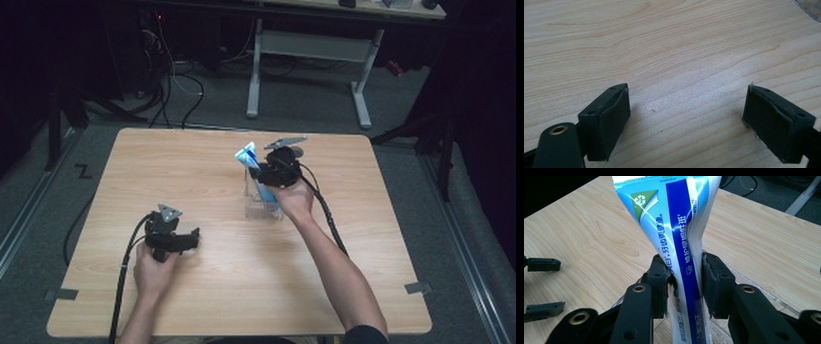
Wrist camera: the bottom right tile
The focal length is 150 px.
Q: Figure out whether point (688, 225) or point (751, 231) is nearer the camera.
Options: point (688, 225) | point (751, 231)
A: point (688, 225)
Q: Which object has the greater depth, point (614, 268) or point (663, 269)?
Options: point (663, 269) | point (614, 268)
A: point (614, 268)
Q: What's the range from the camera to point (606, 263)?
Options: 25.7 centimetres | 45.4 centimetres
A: 25.7 centimetres
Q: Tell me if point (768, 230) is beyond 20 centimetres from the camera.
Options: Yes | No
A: Yes
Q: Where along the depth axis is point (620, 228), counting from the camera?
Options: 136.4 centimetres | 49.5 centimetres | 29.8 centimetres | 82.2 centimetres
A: 29.8 centimetres
